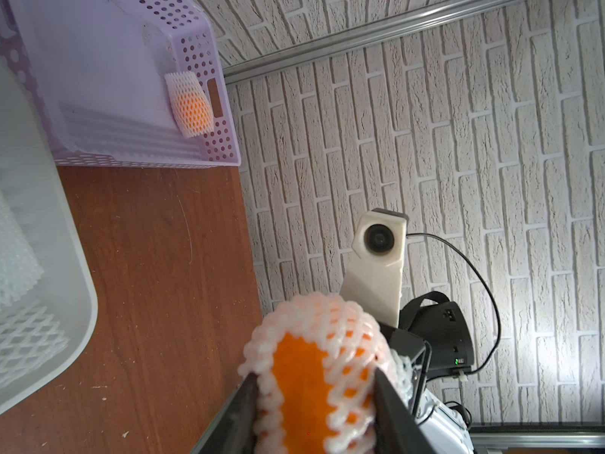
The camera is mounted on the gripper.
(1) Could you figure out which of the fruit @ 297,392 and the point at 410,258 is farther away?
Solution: the point at 410,258
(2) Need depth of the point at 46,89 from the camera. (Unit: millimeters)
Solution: approximately 223 mm
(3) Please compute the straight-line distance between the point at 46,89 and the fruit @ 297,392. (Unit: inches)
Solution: approximately 11.6 in
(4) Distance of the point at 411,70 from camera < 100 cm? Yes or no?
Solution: yes
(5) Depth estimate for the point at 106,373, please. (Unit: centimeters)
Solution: approximately 30.5 cm
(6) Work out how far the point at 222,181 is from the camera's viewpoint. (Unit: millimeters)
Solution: approximately 607 mm
